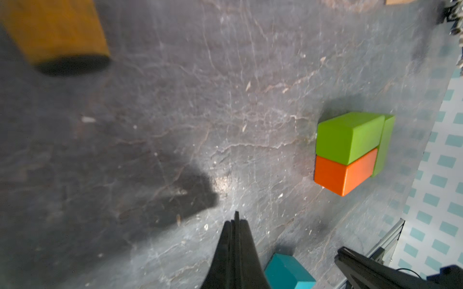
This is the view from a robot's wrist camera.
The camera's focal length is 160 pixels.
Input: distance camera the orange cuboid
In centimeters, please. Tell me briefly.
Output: It's about 14.4 centimetres away.
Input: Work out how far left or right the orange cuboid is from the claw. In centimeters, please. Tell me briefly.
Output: Probably 9.4 centimetres right.
